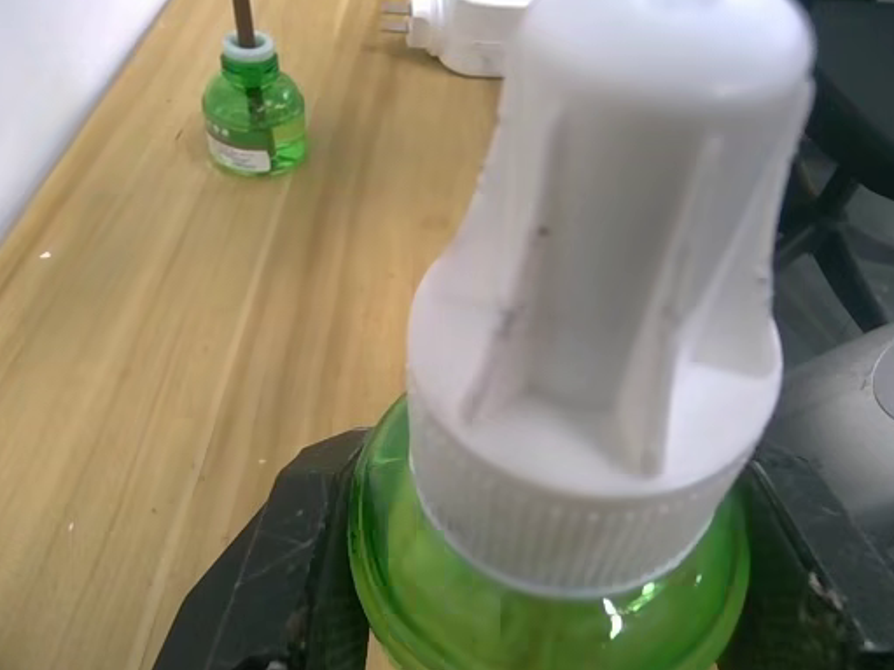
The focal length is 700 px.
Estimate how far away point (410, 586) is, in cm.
6.5
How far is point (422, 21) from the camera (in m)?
0.369
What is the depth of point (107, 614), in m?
0.176
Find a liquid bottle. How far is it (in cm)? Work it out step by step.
Location: (548, 548)
Edges: (412, 317), (778, 377)
Size in the image = sqrt((778 - 412)**2 + (377 - 317)**2) = 371 px
Actual size ~ 3.2 cm
Depth = focal length * actual size / size in the image = 700 * 3.2 / 371 = 6.0 cm
